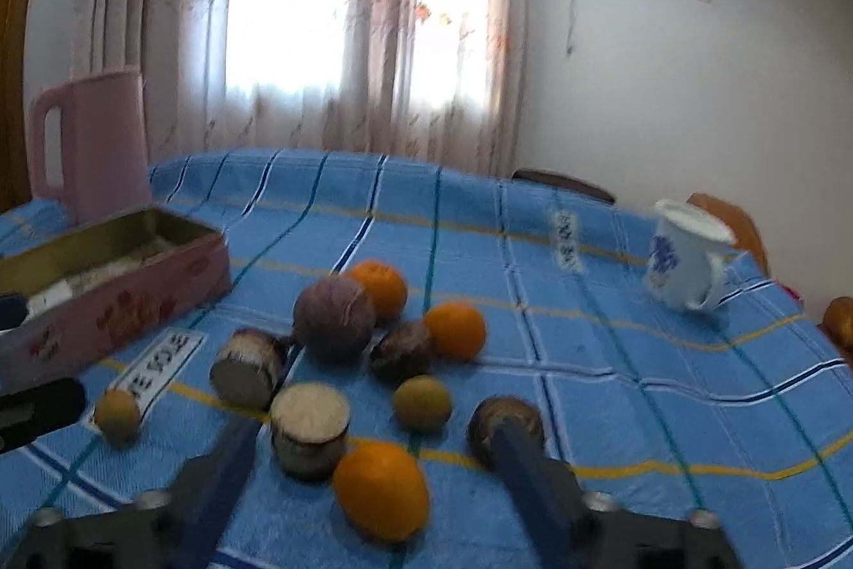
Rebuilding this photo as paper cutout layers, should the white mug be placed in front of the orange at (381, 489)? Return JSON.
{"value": "no"}

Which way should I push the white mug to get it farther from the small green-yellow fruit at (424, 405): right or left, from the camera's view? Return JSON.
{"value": "right"}

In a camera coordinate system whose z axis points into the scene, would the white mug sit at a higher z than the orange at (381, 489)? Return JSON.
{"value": "yes"}

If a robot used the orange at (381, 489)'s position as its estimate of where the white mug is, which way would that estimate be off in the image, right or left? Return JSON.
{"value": "left"}

